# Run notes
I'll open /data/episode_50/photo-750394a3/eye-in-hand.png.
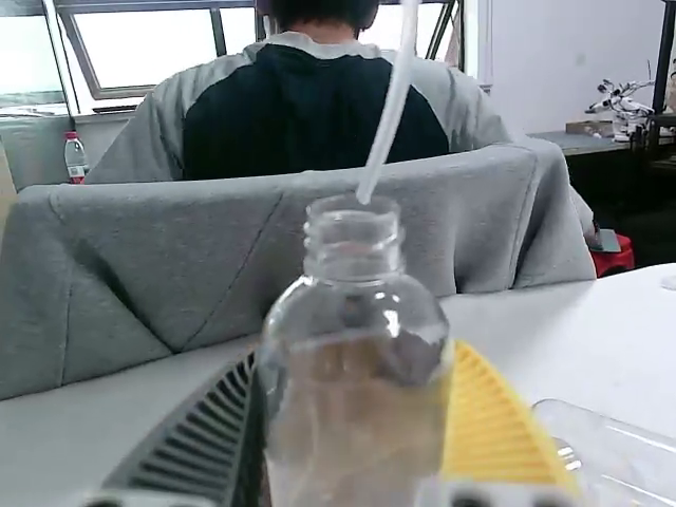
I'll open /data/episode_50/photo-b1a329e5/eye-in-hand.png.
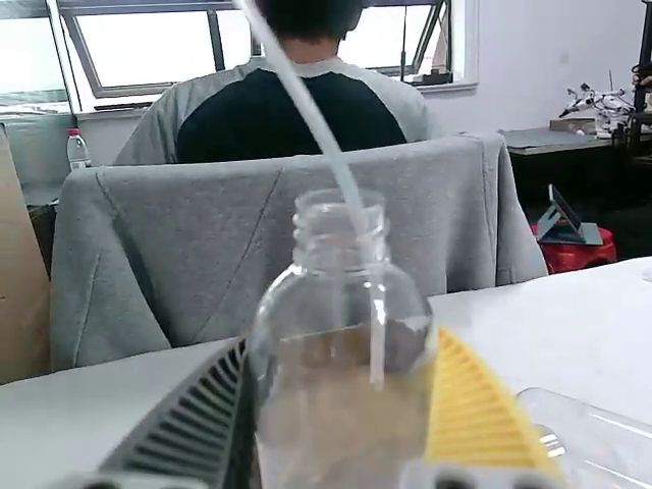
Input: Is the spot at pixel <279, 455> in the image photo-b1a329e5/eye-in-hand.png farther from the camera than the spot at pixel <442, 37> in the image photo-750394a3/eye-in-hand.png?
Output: No
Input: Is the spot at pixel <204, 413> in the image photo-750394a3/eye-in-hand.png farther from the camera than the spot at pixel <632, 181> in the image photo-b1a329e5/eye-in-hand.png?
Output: No
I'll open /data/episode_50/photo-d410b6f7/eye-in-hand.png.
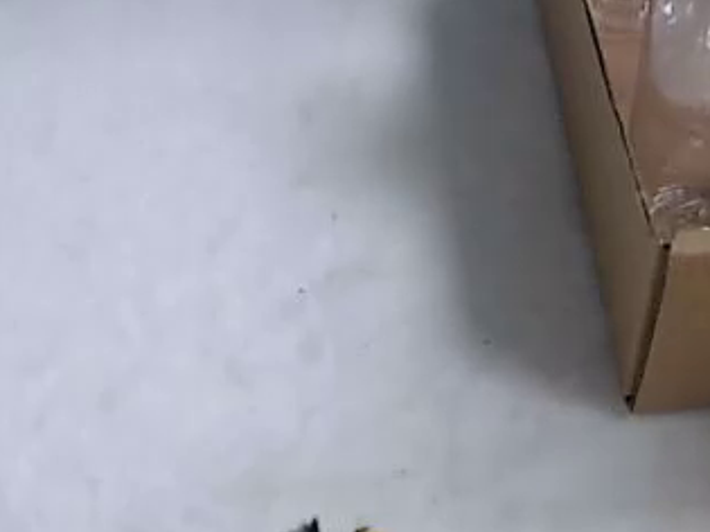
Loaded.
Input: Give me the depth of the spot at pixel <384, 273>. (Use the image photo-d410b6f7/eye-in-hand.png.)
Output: 23.5 cm
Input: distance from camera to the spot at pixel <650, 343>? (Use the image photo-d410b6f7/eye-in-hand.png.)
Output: 18.5 cm
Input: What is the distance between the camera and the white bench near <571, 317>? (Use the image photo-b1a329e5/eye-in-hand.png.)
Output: 46.3 cm
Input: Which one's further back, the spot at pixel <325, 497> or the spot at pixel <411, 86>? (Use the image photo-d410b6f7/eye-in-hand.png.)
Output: The spot at pixel <411, 86>
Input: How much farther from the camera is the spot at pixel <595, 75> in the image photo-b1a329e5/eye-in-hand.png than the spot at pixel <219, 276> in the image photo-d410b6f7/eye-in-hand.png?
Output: 197.4 cm
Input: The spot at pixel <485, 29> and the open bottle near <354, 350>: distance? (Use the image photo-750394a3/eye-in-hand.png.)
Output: 232.1 cm
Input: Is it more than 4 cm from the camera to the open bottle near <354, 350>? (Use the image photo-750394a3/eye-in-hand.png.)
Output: Yes
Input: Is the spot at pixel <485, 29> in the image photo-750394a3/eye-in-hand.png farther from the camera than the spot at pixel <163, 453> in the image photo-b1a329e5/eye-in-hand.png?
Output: Yes
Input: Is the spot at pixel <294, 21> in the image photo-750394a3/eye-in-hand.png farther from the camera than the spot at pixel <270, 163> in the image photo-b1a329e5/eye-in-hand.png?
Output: Yes
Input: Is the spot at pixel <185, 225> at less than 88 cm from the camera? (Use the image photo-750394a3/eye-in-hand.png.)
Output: Yes
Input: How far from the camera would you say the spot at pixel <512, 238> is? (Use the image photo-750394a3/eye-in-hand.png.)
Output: 56.0 cm
